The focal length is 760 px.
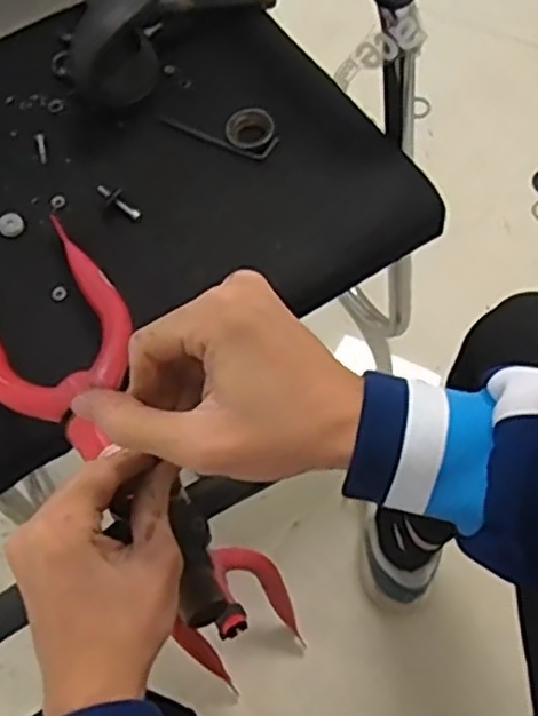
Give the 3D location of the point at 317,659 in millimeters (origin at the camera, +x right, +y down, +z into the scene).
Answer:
(60, 373, 963)

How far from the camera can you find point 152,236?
2.193 feet

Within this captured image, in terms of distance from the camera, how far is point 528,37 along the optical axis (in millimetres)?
1314

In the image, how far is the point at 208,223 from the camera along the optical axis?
672mm

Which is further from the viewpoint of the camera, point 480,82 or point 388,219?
point 480,82

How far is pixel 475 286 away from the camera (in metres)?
1.243

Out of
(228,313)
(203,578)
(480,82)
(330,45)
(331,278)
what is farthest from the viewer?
(330,45)

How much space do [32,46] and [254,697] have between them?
0.787m

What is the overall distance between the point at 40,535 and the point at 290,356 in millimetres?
139

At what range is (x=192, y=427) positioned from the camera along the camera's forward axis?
12.47 inches

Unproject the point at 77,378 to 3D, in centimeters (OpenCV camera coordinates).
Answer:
(-14.2, 1.5, 56.4)

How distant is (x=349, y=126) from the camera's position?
2.363 feet

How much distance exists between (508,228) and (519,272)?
72 millimetres

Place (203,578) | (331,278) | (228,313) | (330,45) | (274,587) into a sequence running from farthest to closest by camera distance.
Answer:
(330,45) > (274,587) > (331,278) > (203,578) > (228,313)

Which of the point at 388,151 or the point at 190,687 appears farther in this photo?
the point at 190,687

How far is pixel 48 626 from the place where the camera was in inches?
13.58

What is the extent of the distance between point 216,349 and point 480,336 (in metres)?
0.370

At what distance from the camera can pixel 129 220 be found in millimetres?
677

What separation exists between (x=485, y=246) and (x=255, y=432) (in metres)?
0.991

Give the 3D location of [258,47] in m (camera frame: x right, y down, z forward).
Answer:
(-0.011, -0.306, 0.741)

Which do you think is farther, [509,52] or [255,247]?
[509,52]

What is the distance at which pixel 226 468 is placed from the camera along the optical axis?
317 millimetres

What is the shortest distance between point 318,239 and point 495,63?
32.49 inches
